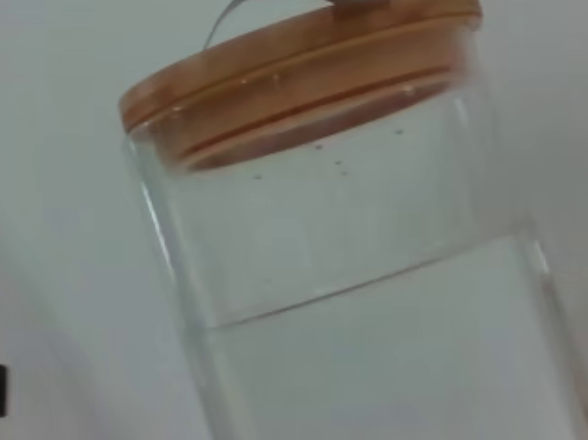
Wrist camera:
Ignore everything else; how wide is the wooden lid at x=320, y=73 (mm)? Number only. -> 42
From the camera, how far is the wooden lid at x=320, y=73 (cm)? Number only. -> 38.2
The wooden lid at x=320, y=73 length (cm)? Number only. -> 12.6
